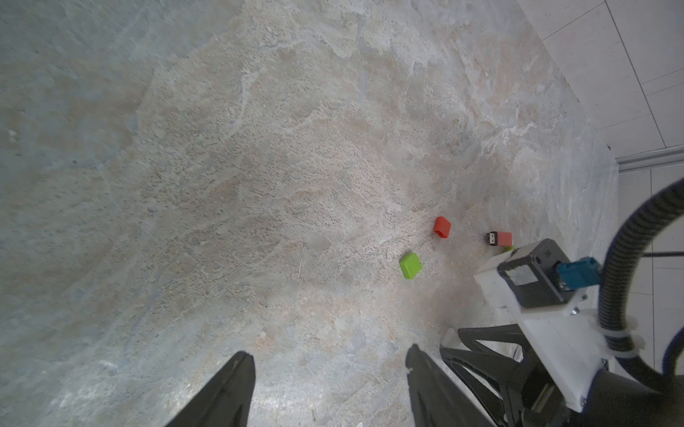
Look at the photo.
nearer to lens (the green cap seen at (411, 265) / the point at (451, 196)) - the green cap seen at (411, 265)
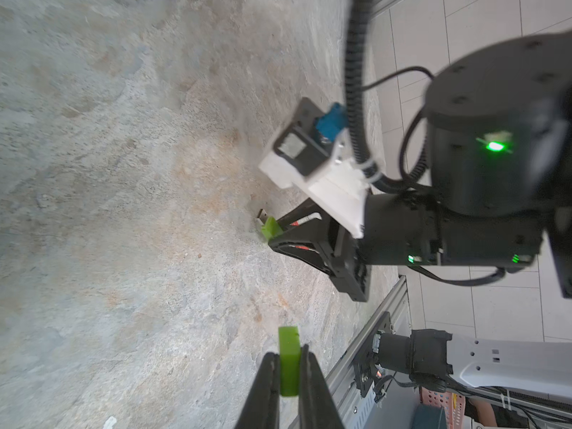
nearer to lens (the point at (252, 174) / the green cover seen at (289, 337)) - the green cover seen at (289, 337)
